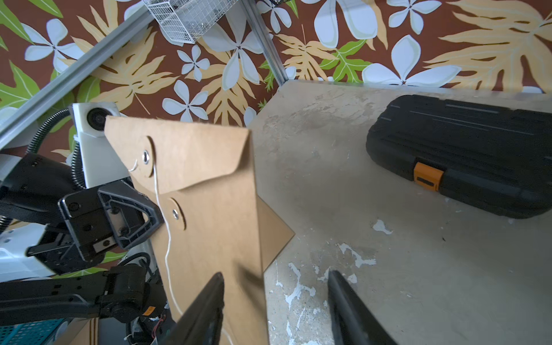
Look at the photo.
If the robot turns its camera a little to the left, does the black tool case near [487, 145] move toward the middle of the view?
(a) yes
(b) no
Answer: (b) no
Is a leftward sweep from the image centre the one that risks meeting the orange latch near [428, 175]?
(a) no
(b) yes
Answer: (a) no
